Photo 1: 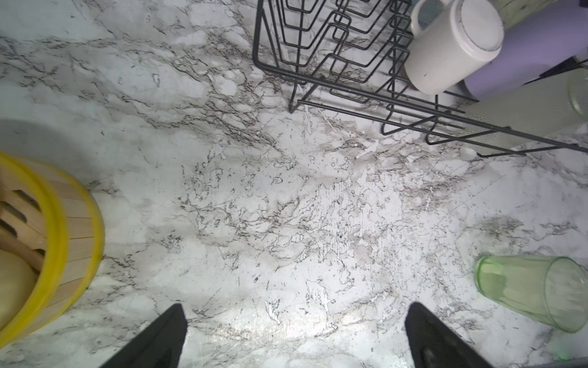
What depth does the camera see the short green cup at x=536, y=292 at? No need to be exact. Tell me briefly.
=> Roughly 11 in.
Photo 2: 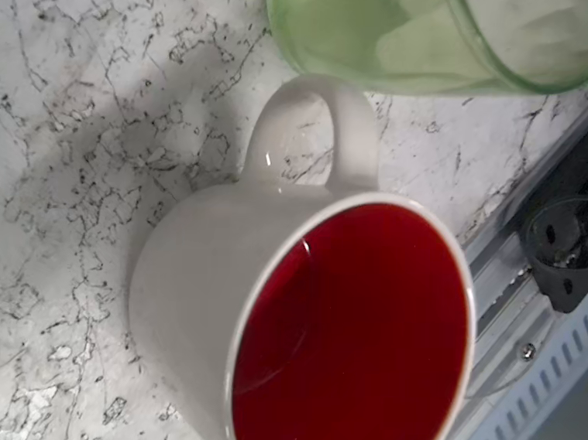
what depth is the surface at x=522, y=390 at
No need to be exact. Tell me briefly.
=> It's about 13 in away.
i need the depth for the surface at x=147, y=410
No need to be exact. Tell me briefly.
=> Looks like 7 in.
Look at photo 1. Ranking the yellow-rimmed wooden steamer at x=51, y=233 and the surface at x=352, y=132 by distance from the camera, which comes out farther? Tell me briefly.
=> Probably the surface at x=352, y=132.
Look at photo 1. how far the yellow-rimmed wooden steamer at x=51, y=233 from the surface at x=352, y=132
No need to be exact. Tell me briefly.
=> It comes to 13 in.
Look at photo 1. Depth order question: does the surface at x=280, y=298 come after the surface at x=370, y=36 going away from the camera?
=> No.
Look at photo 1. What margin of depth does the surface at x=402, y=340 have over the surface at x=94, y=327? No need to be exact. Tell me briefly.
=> Around 3 in deeper.
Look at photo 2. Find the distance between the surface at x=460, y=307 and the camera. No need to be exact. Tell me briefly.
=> Roughly 6 in.
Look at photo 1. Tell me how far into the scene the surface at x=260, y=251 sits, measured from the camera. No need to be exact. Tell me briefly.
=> Somewhere near 11 in.
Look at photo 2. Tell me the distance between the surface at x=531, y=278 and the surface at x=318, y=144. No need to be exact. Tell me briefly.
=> About 6 in, straight-line.
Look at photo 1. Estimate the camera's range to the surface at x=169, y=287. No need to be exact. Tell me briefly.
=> I'd estimate 10 in.
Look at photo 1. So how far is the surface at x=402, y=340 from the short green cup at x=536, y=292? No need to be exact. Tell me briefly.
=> Just about 6 in.
